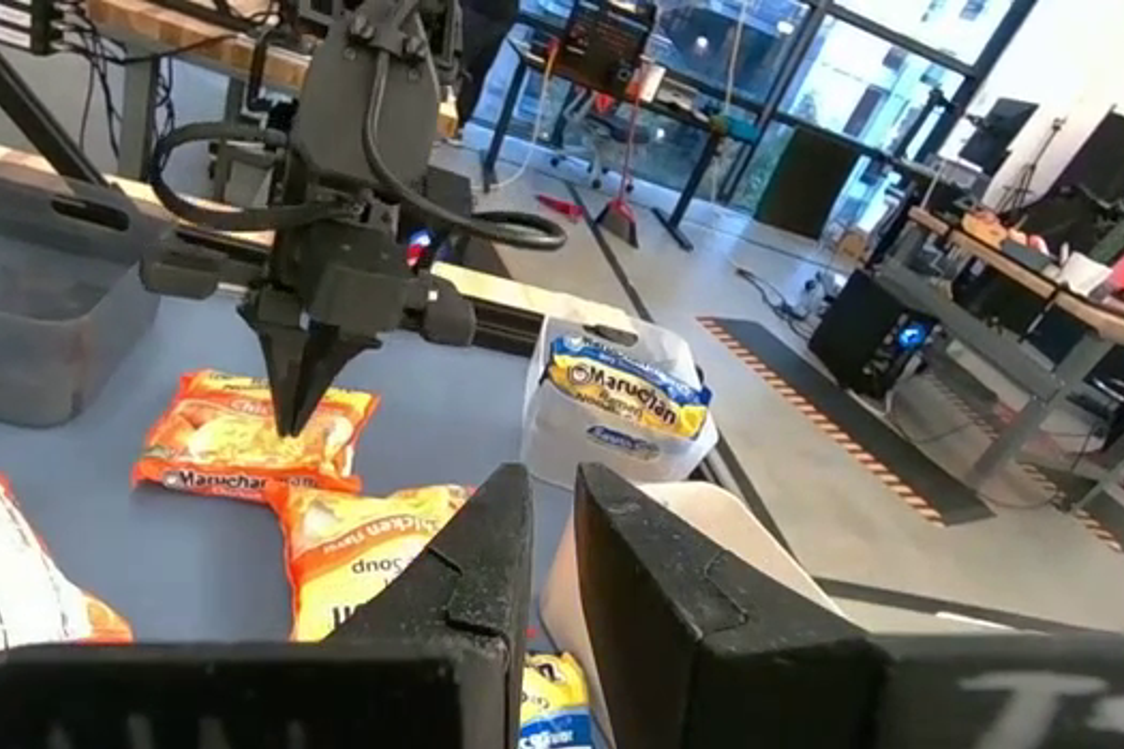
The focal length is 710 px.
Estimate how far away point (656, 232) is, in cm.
435.3
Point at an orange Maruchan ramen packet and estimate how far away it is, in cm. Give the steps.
Position in the image: (217, 452)
Edge pixels: (155, 425), (352, 453)
Apparent span = sqrt((352 - 155)^2 + (453 - 425)^2) = 199 px
Physical span: about 12.2 cm
Distance = focal length * physical span / apparent span = 710 * 12.2 / 199 = 43.5 cm
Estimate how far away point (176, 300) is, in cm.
58.4
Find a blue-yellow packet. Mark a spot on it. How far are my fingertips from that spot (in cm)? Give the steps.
Where the fingertips would meet: pixel (570, 502), depth: about 10.9 cm
Blue-yellow packet: pixel (598, 375), depth: about 50.5 cm
Forward = object depth - fingertip depth = 50.5 - 10.9 = 39.6 cm
Right of the fingertips: about 5.8 cm
Down from the fingertips: about -2.4 cm
Straight-line distance = sqrt(forward^2 + right^2 + down^2) = sqrt(39.6^2 + 5.8^2 + (-2.4)^2) = 40.1 cm
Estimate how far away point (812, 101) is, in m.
4.482
